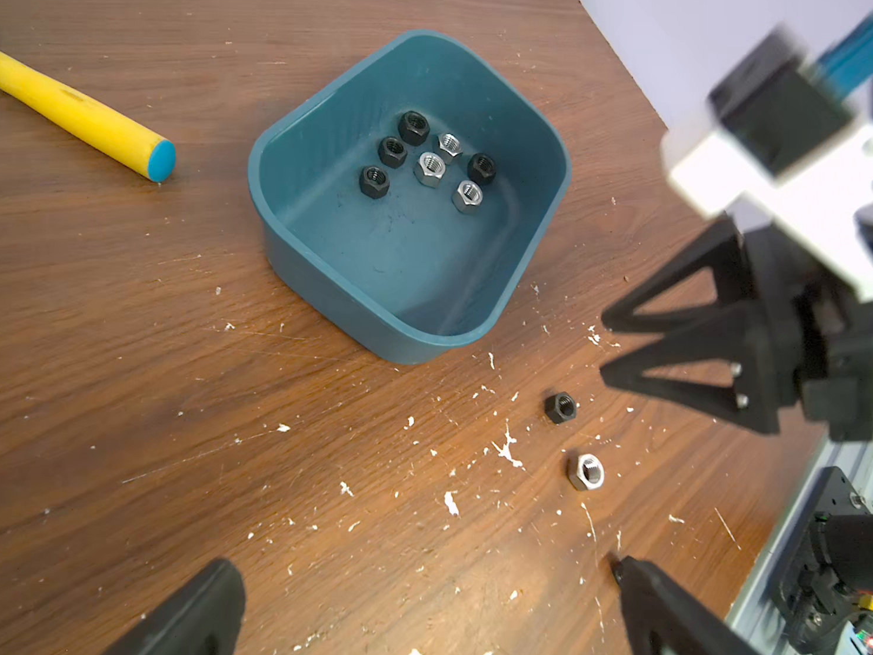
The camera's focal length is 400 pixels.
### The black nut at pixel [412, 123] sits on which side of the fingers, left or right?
left

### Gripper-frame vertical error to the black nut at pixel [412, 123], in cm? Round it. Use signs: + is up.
9

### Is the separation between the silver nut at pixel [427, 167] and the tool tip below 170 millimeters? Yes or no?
no

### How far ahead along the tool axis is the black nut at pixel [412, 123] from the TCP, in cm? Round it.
34

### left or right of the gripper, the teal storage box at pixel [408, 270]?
left

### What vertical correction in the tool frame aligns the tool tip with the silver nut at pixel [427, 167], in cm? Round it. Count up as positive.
6

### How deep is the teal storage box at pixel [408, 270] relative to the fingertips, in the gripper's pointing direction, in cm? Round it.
23

